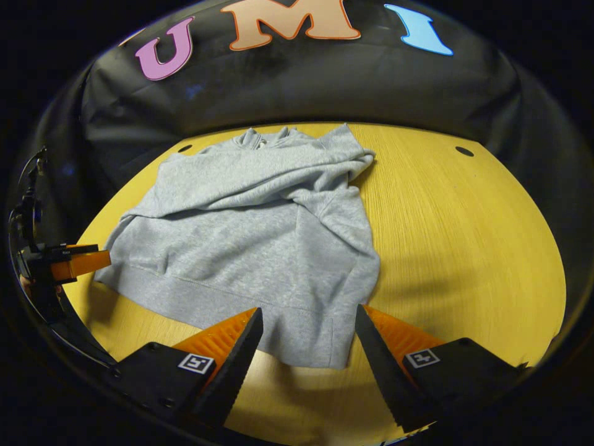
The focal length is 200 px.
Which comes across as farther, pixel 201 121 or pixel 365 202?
pixel 201 121

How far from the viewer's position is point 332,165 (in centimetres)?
22.7

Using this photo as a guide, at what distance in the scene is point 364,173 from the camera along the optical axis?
0.967 feet

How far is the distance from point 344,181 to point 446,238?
0.15m

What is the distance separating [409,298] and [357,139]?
1.324ft

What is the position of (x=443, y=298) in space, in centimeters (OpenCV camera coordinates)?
(13.5, 7.9, 13.5)

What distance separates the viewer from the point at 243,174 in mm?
262

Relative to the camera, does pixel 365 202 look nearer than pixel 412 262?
No

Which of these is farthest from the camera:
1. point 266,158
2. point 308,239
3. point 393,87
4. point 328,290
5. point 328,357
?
point 393,87

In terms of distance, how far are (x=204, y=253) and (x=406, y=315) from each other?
0.694 feet

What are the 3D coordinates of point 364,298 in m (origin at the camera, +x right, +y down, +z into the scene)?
(0.056, 0.072, 0.147)

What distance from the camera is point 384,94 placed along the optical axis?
0.39 m

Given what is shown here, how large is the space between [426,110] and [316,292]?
23.70 inches

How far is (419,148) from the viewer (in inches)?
13.87

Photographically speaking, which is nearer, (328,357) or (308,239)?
(328,357)

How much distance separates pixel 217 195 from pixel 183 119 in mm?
571

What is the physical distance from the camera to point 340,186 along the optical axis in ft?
0.75

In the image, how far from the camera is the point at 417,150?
34.5 cm

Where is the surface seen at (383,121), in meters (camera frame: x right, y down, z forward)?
(0.247, -0.335, 0.466)

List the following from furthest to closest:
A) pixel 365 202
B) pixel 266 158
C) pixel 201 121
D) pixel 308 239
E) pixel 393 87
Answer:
1. pixel 201 121
2. pixel 393 87
3. pixel 266 158
4. pixel 365 202
5. pixel 308 239

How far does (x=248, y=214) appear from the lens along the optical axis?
246 millimetres

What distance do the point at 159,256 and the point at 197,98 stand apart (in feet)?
1.97

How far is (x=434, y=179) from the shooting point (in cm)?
26.5
